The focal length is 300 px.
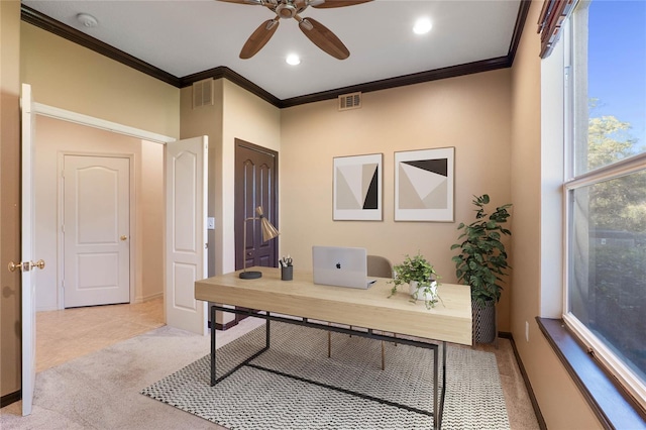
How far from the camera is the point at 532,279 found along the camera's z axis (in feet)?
6.73

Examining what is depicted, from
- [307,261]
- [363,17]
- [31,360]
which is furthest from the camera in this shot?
[307,261]

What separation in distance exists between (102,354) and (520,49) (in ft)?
15.1

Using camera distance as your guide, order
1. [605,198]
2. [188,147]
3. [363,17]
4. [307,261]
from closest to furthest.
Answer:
1. [605,198]
2. [363,17]
3. [188,147]
4. [307,261]

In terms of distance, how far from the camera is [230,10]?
7.72 ft

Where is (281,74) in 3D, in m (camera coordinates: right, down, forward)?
(-0.48, -1.63, 3.47)

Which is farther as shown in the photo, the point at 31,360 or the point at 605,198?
the point at 31,360

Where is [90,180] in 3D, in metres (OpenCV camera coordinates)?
(-3.31, -0.50, 4.27)

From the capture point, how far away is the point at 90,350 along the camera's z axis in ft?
9.34

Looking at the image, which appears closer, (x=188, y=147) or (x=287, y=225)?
(x=188, y=147)

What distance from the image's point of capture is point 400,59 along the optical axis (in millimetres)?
3109

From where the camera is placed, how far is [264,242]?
4016 millimetres

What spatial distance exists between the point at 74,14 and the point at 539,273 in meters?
3.89

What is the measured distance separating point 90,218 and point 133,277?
3.35 feet

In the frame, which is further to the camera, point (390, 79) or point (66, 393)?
point (390, 79)

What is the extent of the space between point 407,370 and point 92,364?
8.77ft

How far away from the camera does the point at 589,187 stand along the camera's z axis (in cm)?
148

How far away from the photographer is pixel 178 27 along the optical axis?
2.59 meters

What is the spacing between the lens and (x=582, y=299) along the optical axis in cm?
155

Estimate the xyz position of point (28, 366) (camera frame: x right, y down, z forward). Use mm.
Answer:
(-1860, 960, 1898)

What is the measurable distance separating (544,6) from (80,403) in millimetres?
3722

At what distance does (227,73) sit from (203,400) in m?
3.13

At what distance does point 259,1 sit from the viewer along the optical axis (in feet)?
5.77
